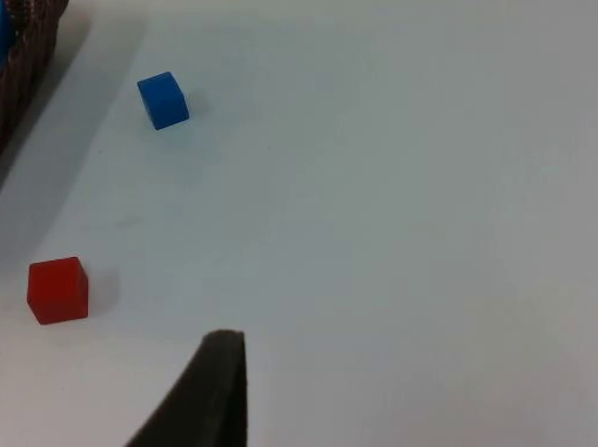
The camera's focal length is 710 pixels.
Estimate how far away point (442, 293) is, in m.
0.440
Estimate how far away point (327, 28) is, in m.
0.619
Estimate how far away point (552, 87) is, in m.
0.552
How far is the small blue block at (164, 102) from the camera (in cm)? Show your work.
True size ≈ 4.0 cm
Opposite edges: (155, 75), (172, 125)
Apparent size = √((172 − 155)² + (125 − 75)²) = 53 px
Depth = focal length × true size / apparent size = 710 × 4.0 / 53 = 53.6 cm
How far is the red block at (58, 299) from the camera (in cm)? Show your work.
True size ≈ 4.0 cm
Opposite edges: (58, 259), (58, 323)
Apparent size = 323 − 259 = 64 px
Depth = focal length × true size / apparent size = 710 × 4.0 / 64 = 44.4 cm
